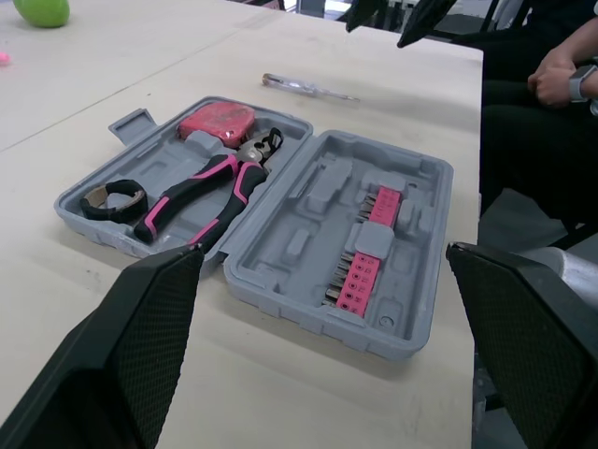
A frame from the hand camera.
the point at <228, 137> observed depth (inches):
13
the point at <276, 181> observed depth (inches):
11
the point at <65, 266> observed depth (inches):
9
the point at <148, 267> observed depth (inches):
3
